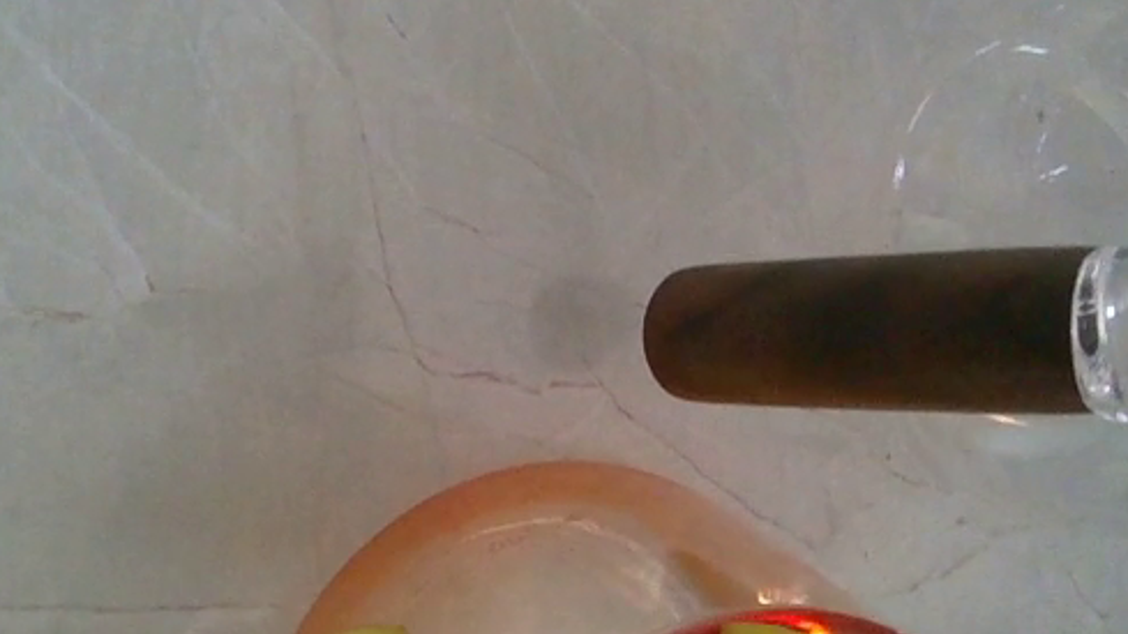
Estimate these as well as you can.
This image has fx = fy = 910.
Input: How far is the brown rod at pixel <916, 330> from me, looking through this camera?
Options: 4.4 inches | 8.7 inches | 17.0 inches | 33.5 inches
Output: 4.4 inches
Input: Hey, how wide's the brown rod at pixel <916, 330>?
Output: 0.8 inches.
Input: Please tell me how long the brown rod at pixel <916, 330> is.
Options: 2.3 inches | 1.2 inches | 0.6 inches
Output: 2.3 inches
